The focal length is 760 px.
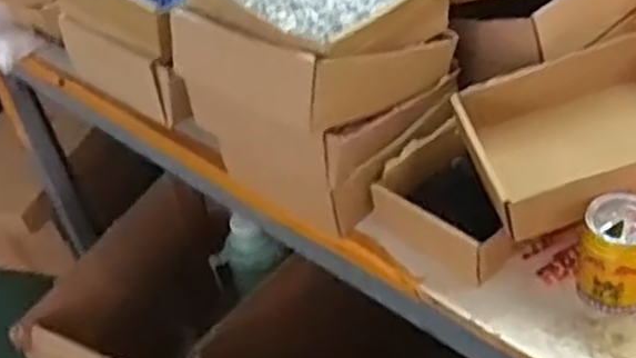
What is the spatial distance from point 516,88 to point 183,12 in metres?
0.33

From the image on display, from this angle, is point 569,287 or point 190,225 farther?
point 190,225

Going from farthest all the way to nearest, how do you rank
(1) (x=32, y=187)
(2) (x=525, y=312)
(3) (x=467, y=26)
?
(1) (x=32, y=187), (3) (x=467, y=26), (2) (x=525, y=312)

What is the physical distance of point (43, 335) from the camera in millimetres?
1144

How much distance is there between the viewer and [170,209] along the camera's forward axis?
51.93 inches

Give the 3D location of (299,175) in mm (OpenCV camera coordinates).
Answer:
(-17, -4, 731)

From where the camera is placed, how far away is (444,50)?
2.431 feet

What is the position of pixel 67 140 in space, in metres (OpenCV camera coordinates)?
(-0.486, -0.077, 1.520)

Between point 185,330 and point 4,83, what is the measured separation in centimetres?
50.3

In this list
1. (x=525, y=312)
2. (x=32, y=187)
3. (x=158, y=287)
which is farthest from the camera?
(x=32, y=187)

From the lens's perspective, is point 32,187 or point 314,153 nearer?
point 314,153

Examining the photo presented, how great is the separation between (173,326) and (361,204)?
69.5 cm

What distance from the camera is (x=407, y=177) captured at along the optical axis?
2.449ft

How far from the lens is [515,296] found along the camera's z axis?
67.3cm

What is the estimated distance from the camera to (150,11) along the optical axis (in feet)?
2.52

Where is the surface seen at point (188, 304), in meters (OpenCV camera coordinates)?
(-0.221, 0.214, 1.342)

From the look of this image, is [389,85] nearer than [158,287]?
Yes

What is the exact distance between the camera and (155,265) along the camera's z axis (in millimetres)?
1311

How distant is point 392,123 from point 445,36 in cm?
10.8

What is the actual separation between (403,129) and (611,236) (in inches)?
8.91

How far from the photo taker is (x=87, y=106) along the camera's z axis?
103.2 centimetres

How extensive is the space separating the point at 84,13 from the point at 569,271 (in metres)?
0.57

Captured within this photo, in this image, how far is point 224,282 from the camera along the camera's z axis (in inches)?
54.78
